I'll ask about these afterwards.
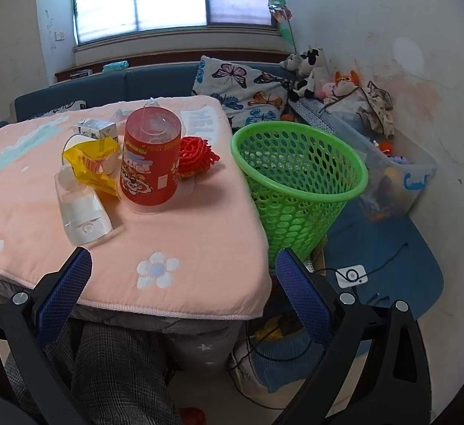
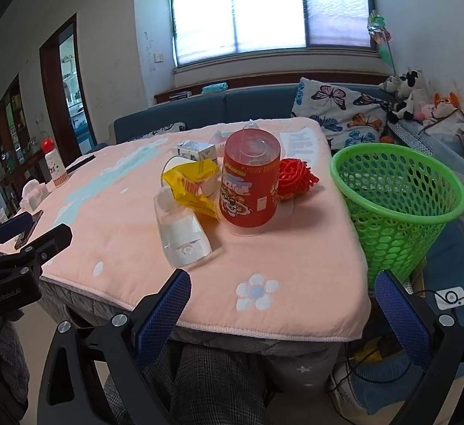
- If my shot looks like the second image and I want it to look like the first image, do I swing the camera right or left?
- Right
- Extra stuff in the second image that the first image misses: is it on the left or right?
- Left
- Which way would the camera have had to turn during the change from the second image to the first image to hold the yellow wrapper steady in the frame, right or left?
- Left
